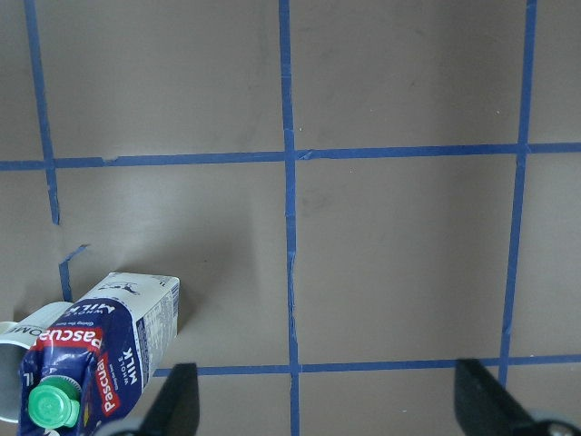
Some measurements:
teleop check: sideways distance from claw to the milk?
=> 0.148 metres left.
how far in front of the tool tip is the milk, along the approach
=> 0.133 metres.
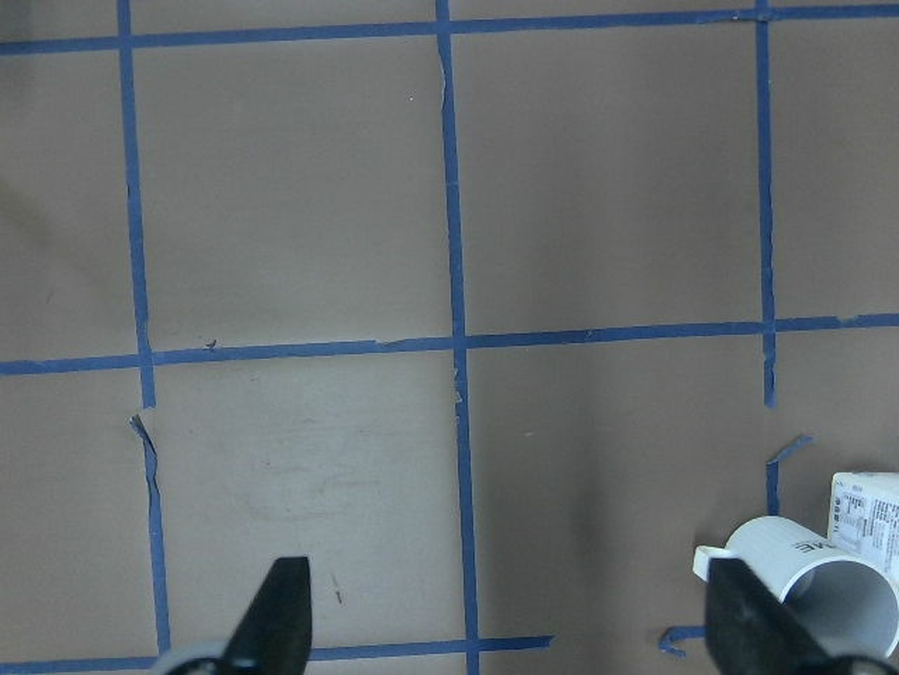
teleop check: sideways distance from claw to the cup located at (x=822, y=585)?
=> 0.264 metres right.
how far in front of the tool tip is the cup located at (x=822, y=585), along the approach
=> 0.316 metres.
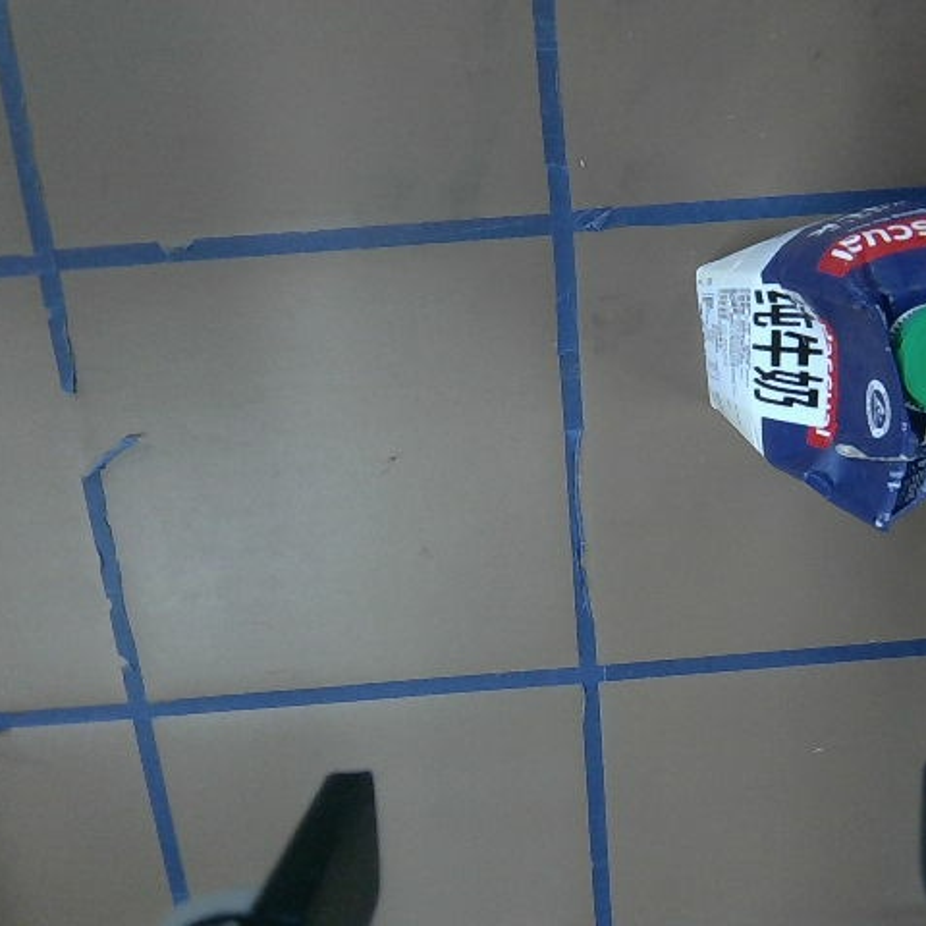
teleop check: sideways distance from claw to the carton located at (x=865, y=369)?
=> 0.075 metres right.
how far in front of the tool tip is the carton, along the approach
=> 0.122 metres.
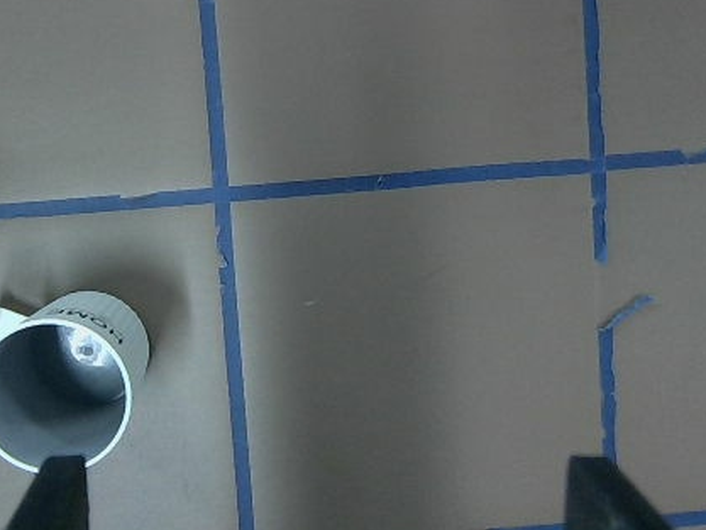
teleop check: sideways distance from claw to the cup located at (x=51, y=380)?
=> 0.147 metres left.
how far in front of the tool tip is the cup located at (x=51, y=380), along the approach
=> 0.328 metres.
